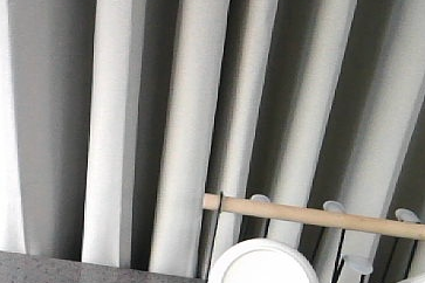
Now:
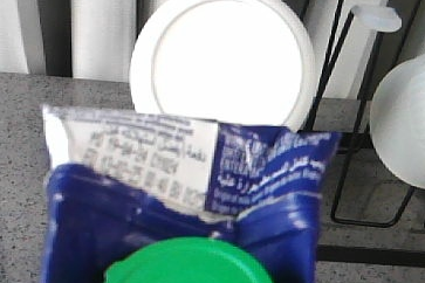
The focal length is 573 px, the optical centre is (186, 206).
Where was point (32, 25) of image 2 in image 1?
[127, 235]
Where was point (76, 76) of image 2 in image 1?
[152, 271]
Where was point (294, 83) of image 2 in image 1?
out of view
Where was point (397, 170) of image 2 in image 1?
out of view
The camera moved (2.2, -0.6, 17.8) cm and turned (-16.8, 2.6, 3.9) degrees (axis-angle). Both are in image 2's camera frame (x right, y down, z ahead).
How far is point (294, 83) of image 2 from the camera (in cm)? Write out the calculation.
Same point in image 1: out of view, so can't triangulate
Depth by eye ~ 25.6 cm
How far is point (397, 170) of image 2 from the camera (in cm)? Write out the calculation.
Same point in image 1: out of view, so can't triangulate
Depth by eye ~ 34.2 cm
